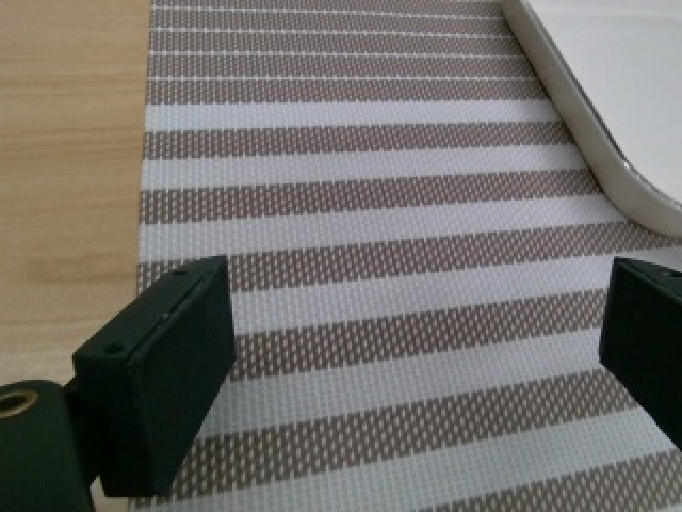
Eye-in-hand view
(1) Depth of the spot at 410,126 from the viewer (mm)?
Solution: 158 millimeters
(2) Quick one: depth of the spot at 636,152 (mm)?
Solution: 165 millimeters
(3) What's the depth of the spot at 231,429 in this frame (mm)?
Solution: 106 millimeters
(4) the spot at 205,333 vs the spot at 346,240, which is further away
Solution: The spot at 346,240
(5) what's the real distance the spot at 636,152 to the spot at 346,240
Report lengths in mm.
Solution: 119 millimeters
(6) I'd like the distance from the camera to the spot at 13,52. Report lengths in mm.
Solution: 155 millimeters
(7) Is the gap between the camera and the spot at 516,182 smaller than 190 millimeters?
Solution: Yes
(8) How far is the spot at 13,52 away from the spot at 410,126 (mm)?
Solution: 130 millimeters
